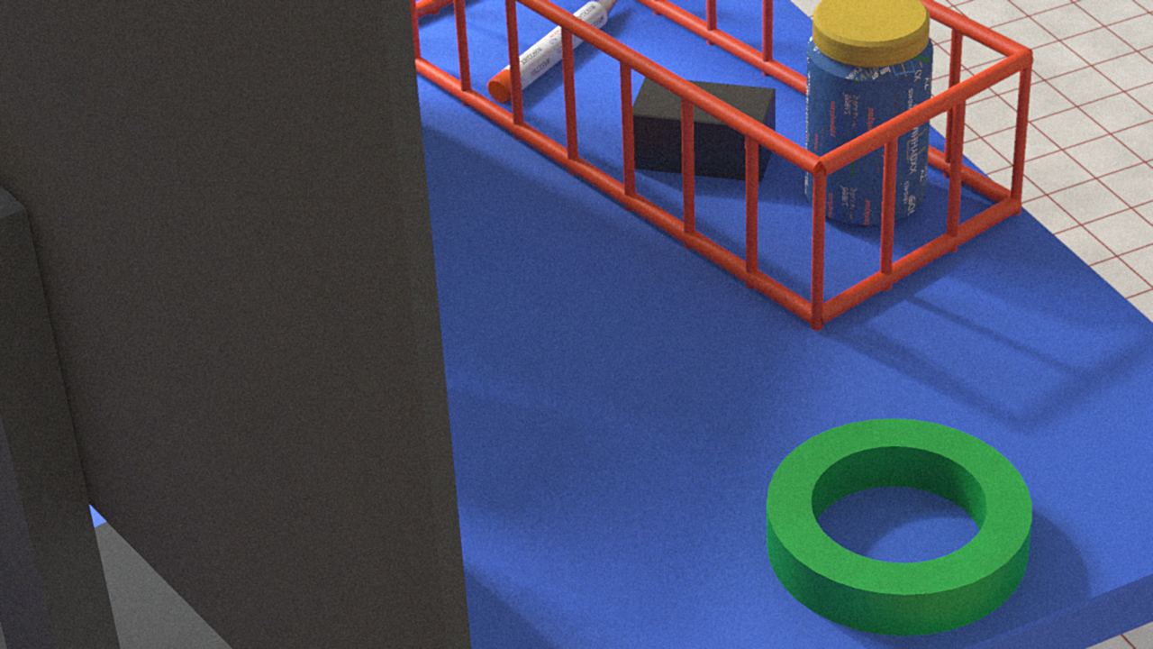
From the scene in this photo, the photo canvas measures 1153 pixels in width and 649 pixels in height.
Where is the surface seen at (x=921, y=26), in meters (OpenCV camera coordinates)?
(0.170, -0.146, 1.232)

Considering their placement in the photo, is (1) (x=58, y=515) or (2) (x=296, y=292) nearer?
(2) (x=296, y=292)

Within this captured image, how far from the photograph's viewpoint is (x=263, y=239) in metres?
0.70

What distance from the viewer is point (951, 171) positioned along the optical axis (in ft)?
4.08

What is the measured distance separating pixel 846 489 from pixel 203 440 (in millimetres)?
405

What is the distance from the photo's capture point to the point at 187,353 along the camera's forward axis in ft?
2.56

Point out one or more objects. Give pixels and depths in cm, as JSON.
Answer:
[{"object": "marker", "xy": [547, 51], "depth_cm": 141.7}]

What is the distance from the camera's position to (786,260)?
1273mm

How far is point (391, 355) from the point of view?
66.0cm

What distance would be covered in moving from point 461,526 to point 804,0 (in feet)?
5.75

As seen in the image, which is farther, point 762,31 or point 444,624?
point 762,31

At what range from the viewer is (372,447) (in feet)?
2.28

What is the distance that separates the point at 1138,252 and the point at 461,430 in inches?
53.29

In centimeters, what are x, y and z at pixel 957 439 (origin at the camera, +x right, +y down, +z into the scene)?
(17.1, 5.1, 112.0)

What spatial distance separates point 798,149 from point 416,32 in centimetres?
31.7

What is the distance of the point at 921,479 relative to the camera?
1.13 m

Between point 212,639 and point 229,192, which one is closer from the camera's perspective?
point 229,192

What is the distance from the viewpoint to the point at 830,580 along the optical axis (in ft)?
3.45
